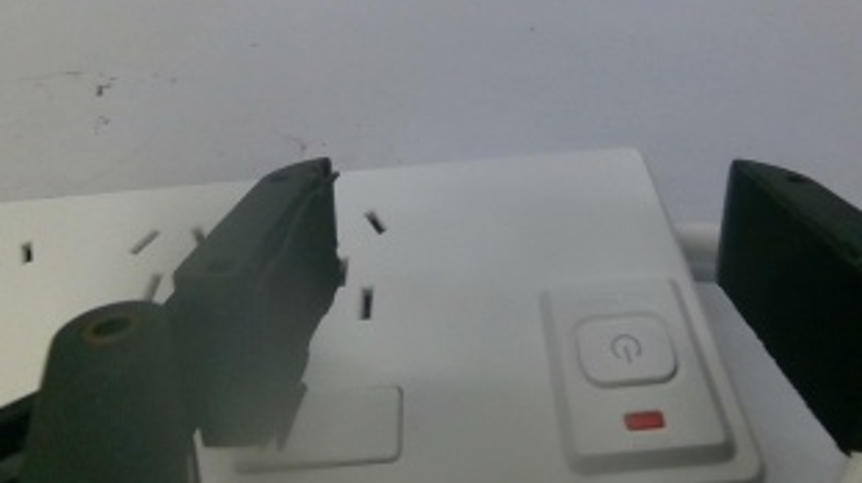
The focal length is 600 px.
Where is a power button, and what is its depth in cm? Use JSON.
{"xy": [623, 343], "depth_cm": 11.8}
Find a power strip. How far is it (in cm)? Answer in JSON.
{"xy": [518, 368], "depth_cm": 11.8}
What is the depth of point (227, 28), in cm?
27.6
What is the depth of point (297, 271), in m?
0.083
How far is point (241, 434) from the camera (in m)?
0.069
